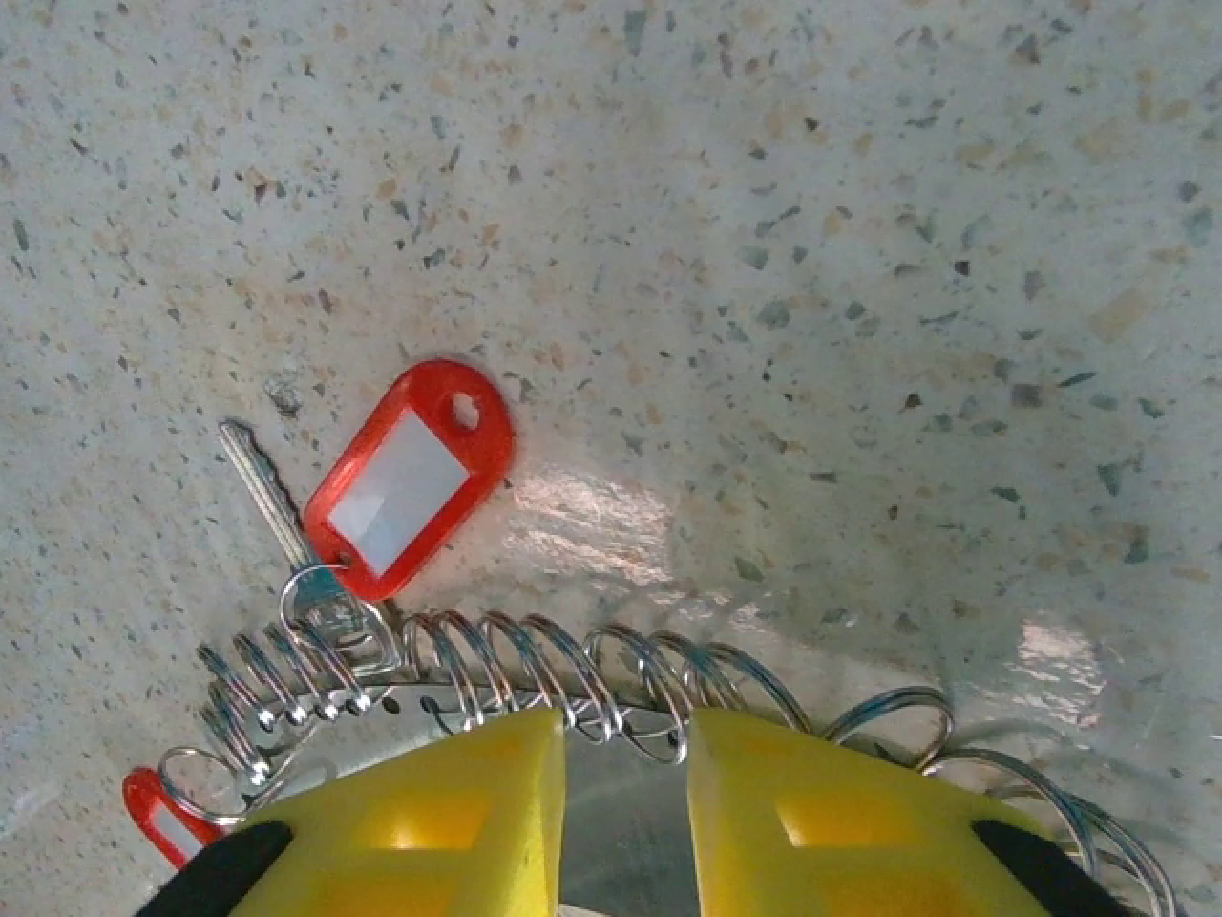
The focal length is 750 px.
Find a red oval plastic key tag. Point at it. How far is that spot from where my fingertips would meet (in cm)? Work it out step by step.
Where the fingertips would meet: pixel (625, 743), depth ≈ 9.3 cm
Red oval plastic key tag: pixel (430, 453), depth ≈ 11.6 cm
Ahead = object depth - fingertip depth = 11.6 - 9.3 = 2.3 cm
Right of the fingertips ≈ -3.0 cm
Down from the fingertips ≈ -3.7 cm
Total distance = sqrt(ahead^2 + right^2 + down^2) = sqrt(2.3^2 + (-3.0)^2 + (-3.7)^2) = 5.3 cm
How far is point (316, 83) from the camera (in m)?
0.102
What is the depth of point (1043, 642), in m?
0.090
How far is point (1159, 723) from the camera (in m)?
0.088
